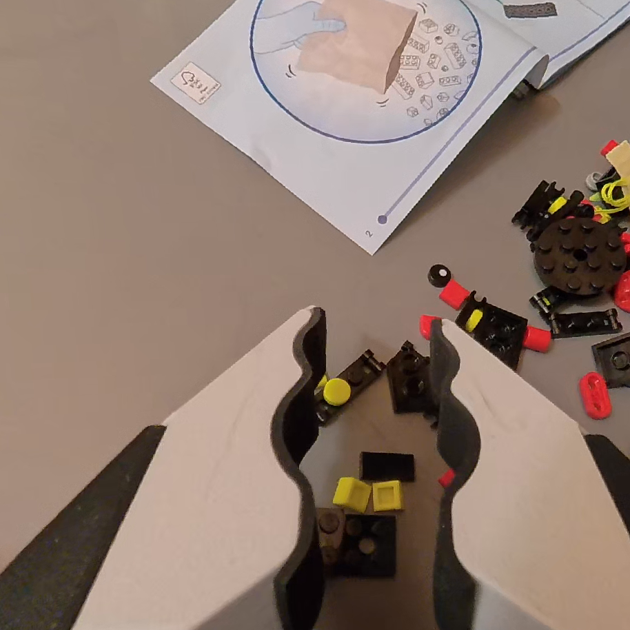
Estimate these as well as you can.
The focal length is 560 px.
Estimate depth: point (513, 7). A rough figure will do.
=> 26 cm.
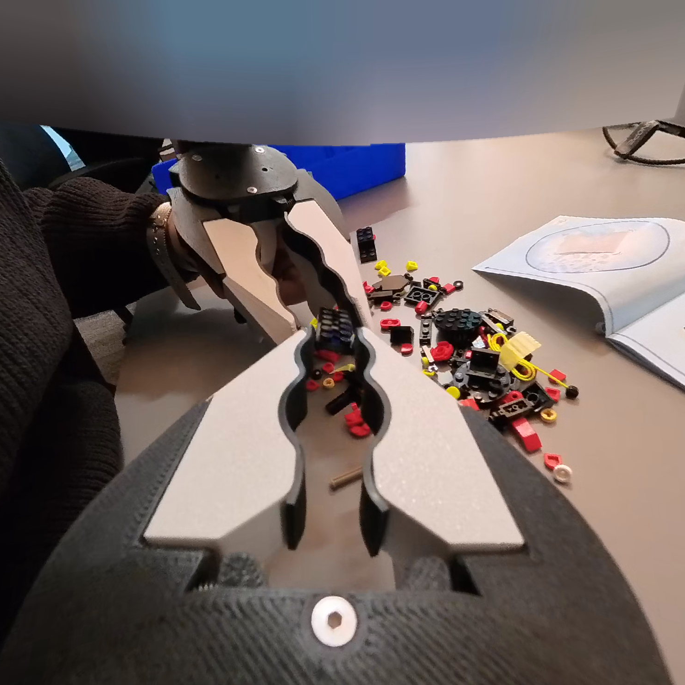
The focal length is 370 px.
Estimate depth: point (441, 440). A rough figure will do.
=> 8 cm.
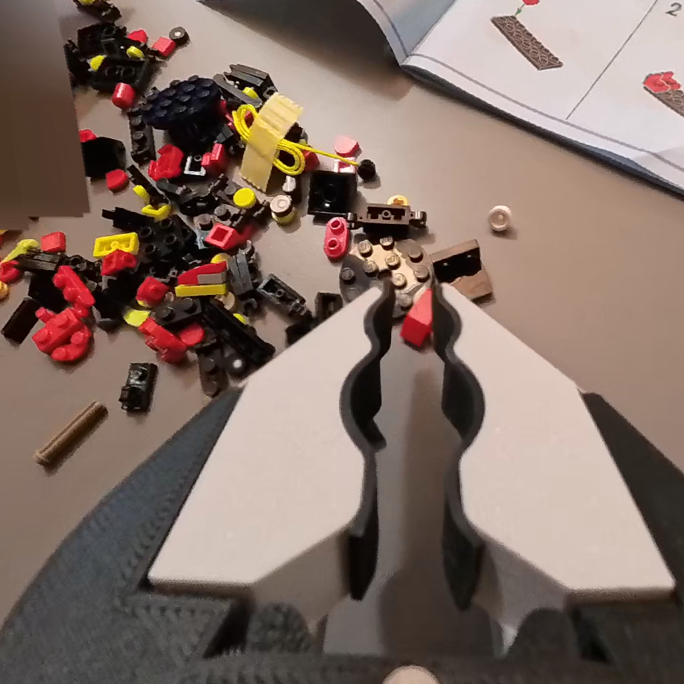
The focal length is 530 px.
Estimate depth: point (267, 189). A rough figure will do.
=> 21 cm.
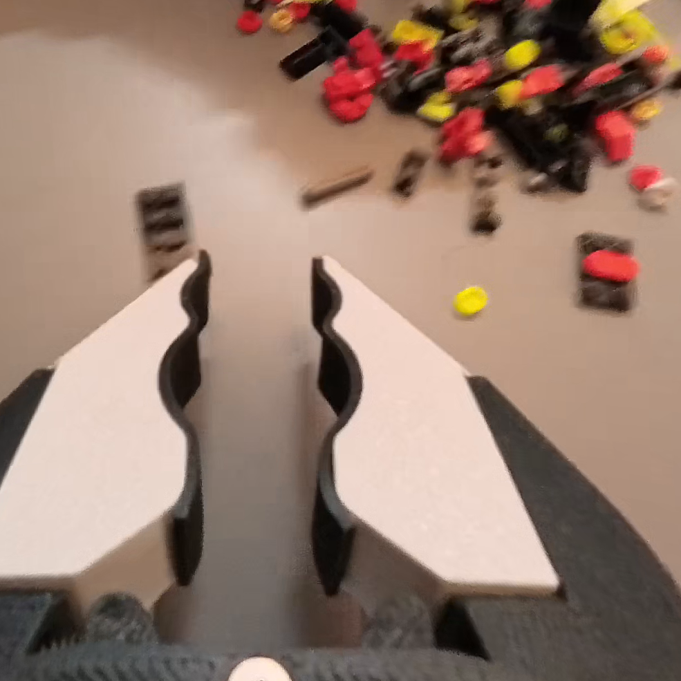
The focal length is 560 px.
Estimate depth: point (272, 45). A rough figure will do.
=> 20 cm.
